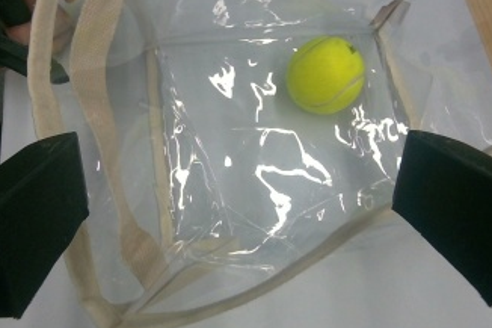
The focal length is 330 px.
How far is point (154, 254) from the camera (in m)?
0.167
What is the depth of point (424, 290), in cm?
27.8
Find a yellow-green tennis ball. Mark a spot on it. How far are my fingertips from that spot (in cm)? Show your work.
Where the fingertips would meet: pixel (242, 170), depth ≈ 11.2 cm
Yellow-green tennis ball: pixel (325, 73), depth ≈ 26.5 cm
Ahead = object depth - fingertip depth = 26.5 - 11.2 = 15.3 cm
Right of the fingertips ≈ 7.9 cm
Down from the fingertips ≈ -6.9 cm
Distance = √(ahead² + right² + down²) = √(15.3² + 7.9² + (-6.9)²) = 18.6 cm
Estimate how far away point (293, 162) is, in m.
0.305
